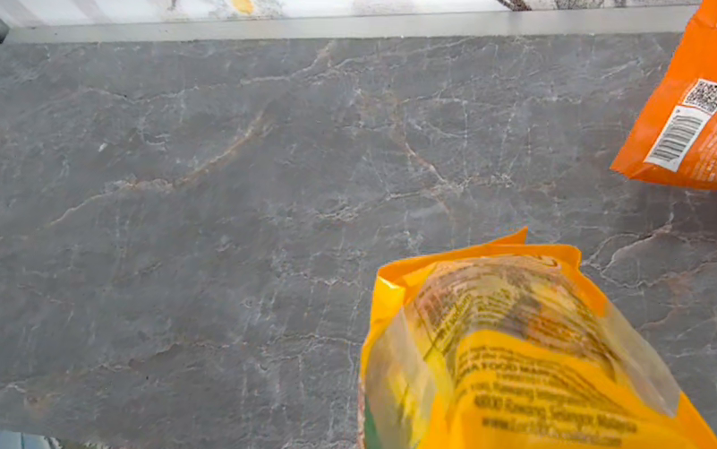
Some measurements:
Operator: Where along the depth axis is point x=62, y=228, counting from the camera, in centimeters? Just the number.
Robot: 48.2
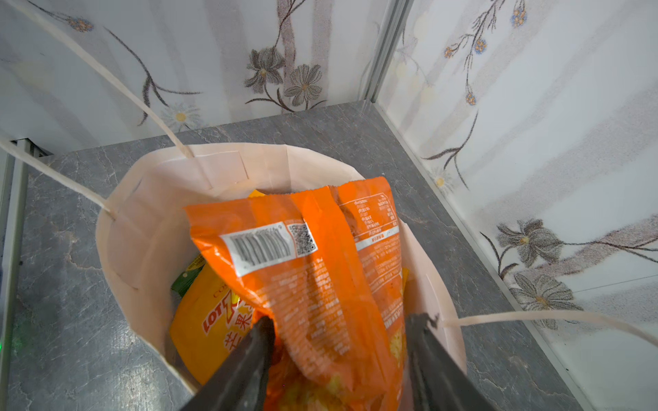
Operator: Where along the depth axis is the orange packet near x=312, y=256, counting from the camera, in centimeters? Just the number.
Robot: 11.1
